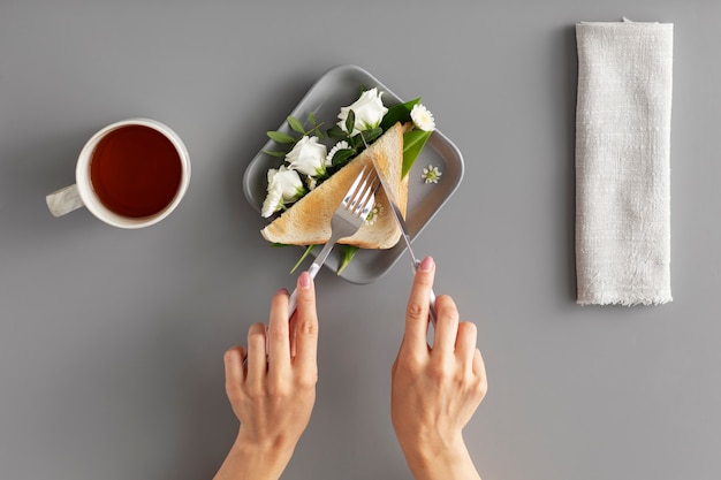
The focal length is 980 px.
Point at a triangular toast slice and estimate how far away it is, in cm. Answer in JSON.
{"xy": [332, 195], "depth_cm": 85.3}
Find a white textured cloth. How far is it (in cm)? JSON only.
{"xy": [622, 162], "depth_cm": 89.4}
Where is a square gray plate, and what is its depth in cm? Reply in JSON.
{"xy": [418, 190], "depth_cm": 88.6}
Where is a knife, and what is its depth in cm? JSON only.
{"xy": [400, 225], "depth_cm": 84.1}
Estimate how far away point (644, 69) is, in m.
0.890
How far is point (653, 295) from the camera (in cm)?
90.1
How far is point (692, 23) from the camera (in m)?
0.908
